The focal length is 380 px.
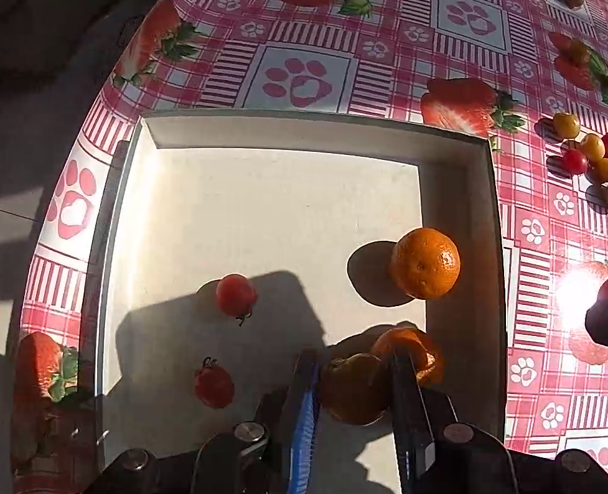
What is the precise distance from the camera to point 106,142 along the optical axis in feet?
0.722

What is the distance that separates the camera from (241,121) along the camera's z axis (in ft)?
0.702

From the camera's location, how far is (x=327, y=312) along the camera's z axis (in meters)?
0.211

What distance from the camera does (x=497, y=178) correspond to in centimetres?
23.9

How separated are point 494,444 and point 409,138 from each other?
18.7 centimetres

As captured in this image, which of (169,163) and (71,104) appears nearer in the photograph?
(169,163)

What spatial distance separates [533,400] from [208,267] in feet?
0.717

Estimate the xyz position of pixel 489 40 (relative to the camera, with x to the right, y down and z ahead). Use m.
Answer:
(0.156, -0.185, 0.273)

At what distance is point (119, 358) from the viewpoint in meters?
0.198

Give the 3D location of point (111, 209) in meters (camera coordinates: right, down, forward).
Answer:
(-0.123, -0.024, 0.222)

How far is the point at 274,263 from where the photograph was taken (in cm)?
21.8

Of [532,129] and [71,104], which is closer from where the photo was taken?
[532,129]

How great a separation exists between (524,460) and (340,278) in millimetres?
157

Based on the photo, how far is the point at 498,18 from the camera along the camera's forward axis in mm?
282

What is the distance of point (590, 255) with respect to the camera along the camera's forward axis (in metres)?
0.224

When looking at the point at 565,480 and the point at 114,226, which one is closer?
the point at 565,480
